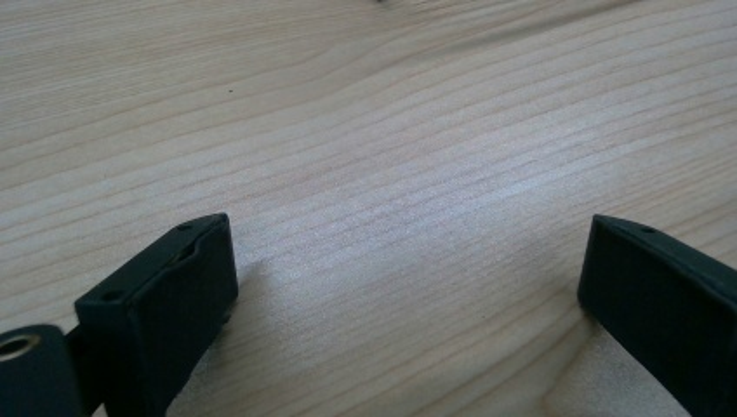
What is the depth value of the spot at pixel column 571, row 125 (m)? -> 0.124 meters
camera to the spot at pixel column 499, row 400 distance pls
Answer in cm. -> 8.8 centimeters
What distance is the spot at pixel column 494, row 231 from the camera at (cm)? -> 10.7 centimeters
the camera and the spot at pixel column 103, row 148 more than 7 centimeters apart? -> yes
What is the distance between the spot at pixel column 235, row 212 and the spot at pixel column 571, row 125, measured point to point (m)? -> 0.111 meters
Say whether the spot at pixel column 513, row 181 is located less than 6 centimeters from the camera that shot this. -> no
